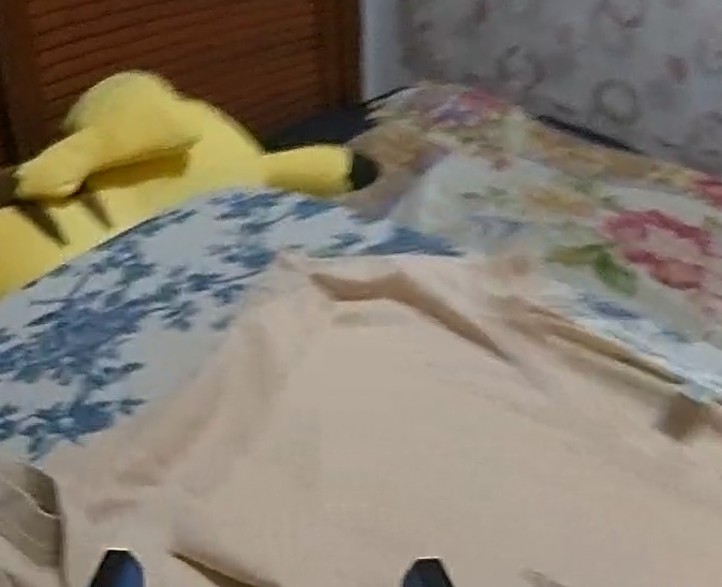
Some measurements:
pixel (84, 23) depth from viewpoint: 32.1 inches
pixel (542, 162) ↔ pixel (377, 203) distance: 17.9 inches
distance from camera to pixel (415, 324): 12.2 inches
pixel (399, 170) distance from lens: 43.0 inches
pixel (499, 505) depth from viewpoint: 8.7 inches
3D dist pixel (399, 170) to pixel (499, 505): 36.1 inches
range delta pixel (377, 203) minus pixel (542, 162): -11.0 inches
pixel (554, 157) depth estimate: 50.3 inches
